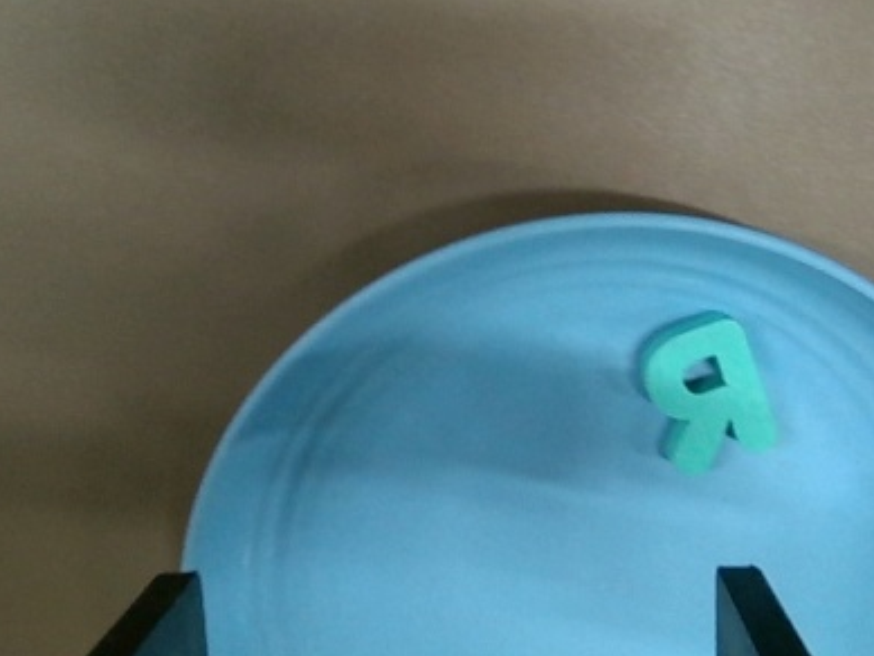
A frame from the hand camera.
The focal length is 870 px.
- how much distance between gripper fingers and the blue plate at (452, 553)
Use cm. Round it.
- 5 cm
